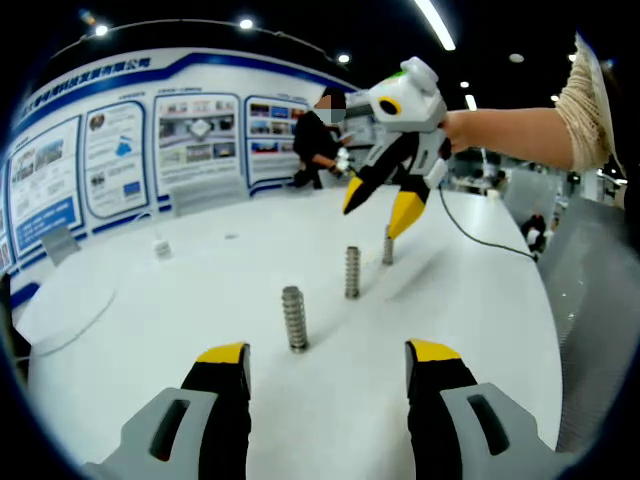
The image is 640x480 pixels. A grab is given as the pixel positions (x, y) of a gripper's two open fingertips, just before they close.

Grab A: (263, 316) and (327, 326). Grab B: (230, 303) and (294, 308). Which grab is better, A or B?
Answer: A

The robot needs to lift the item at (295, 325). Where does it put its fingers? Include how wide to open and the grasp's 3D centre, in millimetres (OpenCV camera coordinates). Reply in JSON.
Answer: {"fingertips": [[271, 312], [321, 329]], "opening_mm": 47, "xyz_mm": [-23, 59, 158]}

